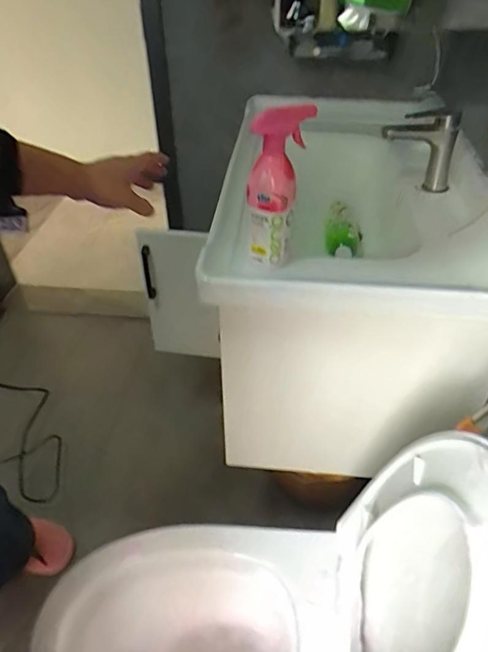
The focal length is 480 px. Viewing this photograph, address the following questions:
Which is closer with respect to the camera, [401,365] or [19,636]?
[401,365]

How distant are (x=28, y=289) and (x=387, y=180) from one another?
1423 millimetres

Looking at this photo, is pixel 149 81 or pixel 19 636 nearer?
pixel 19 636

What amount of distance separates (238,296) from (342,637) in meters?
0.51

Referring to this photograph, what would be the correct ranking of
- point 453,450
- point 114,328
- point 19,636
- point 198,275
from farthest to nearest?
point 114,328, point 19,636, point 198,275, point 453,450

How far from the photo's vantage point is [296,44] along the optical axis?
40.31 inches

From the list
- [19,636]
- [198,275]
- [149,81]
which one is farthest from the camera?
[149,81]

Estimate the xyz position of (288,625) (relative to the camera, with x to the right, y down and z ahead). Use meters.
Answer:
(0.078, 0.523, 0.838)

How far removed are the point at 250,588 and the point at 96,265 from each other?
1.63m

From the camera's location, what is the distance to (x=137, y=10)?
1.14 meters

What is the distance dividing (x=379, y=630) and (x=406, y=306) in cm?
43.4

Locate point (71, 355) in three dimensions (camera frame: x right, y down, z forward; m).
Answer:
(-0.646, 0.109, 1.796)

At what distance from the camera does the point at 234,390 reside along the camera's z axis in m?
0.86

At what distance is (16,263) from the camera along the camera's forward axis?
2.29 meters

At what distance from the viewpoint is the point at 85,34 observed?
4.133ft

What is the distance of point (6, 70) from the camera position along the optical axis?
136.9 cm

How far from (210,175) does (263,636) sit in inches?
44.31

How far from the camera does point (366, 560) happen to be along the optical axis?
2.206ft

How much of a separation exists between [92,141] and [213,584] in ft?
3.91

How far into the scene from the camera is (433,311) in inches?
25.48

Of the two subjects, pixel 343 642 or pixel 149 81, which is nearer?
pixel 343 642

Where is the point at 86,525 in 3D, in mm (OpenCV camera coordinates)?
(-399, 504, 1212)

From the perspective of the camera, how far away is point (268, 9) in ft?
3.48
